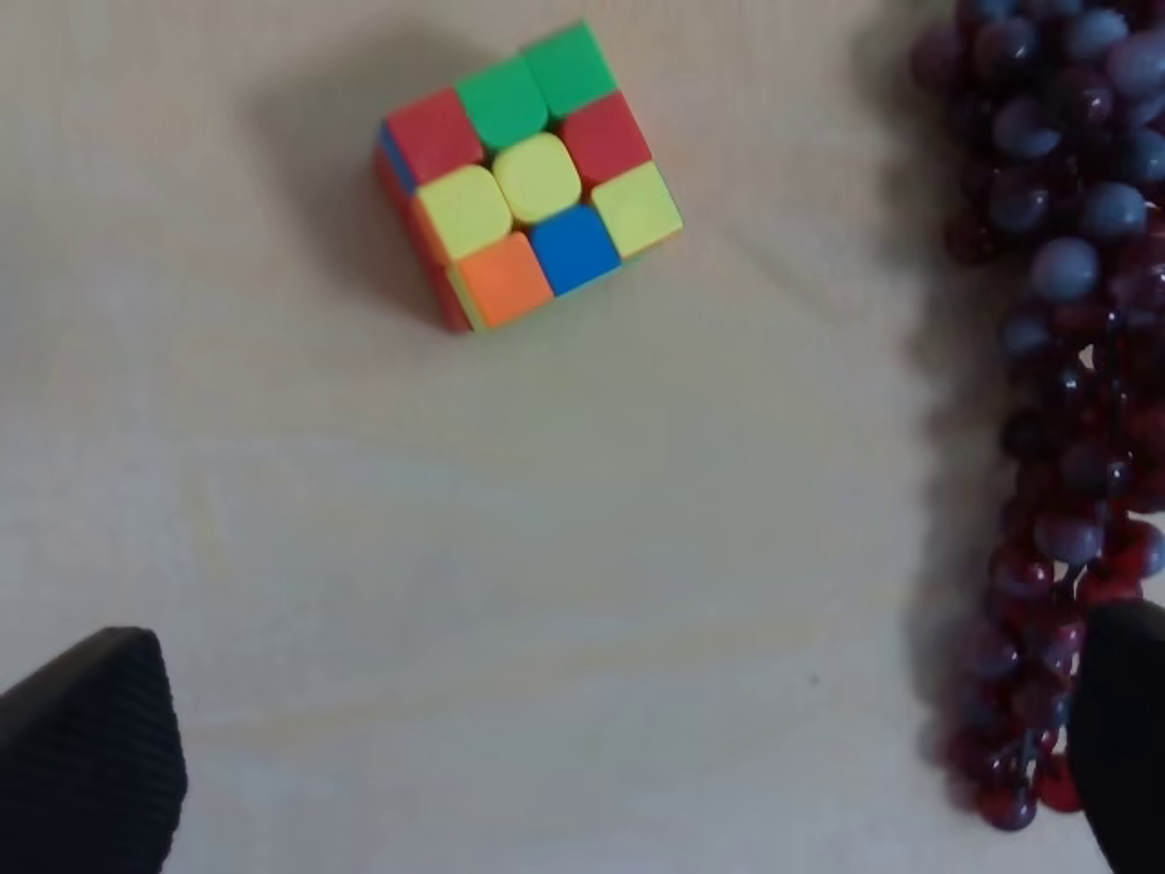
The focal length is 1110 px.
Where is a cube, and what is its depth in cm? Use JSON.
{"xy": [526, 173], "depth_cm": 26.4}
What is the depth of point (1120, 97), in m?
0.311
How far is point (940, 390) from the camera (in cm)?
35.3
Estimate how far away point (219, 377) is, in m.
0.298
